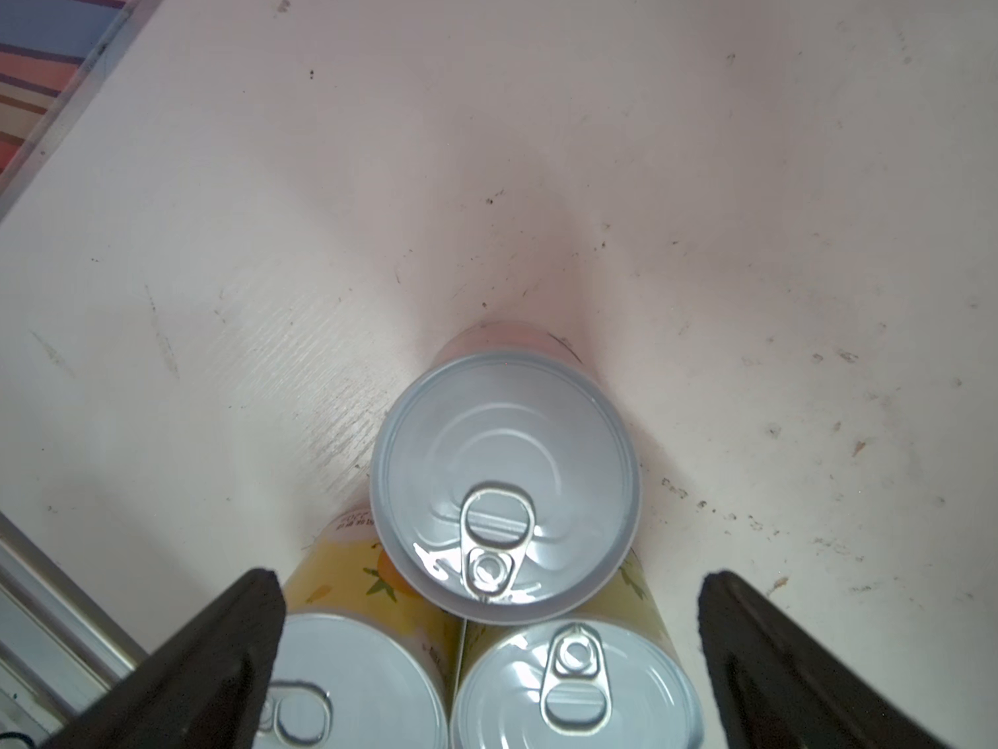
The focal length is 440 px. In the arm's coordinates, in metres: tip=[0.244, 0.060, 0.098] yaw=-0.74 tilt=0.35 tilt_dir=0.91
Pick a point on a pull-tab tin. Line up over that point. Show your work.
Pull-tab tin: at (493, 560)
Where the gripper would land: (491, 522)
Gap right in the image ≈ 0.000 m
Gap up in the image ≈ -0.011 m
Image right, in the arm's axes = (cos(yaw), sin(yaw)) = (cos(-0.74), sin(-0.74)) = (0.738, -0.674)
Image up, in the arm's axes = (-sin(yaw), cos(yaw)) = (0.674, 0.738)
Move = gap right · image right + gap up · image up = 0.000 · (0.738, -0.674) + (-0.011) · (0.674, 0.738) = (-0.007, -0.008) m
Goal = tip + move = (0.244, 0.060) + (-0.007, -0.008) = (0.237, 0.052) m
Distance to move = √((-0.007)² + (-0.008)²) = 0.011 m
Lined up already (within 0.02 m)? 0.011 < 0.02, so yes
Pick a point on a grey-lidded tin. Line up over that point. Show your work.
Grey-lidded tin: at (506, 477)
Where the gripper would land: (491, 522)
Gap right in the image ≈ 0.005 m
Gap up in the image ≈ 0.013 m
Image right, in the arm's axes = (cos(yaw), sin(yaw)) = (cos(-0.74), sin(-0.74)) = (0.738, -0.674)
Image up, in the arm's axes = (-sin(yaw), cos(yaw)) = (0.674, 0.738)
Move = gap right · image right + gap up · image up = 0.005 · (0.738, -0.674) + 0.013 · (0.674, 0.738) = (0.012, 0.006) m
Goal = tip + move = (0.244, 0.060) + (0.012, 0.006) = (0.256, 0.066) m
Distance to move = √(0.012² + 0.006²) = 0.013 m
Lined up already (within 0.02 m)? 0.013 < 0.02, so yes
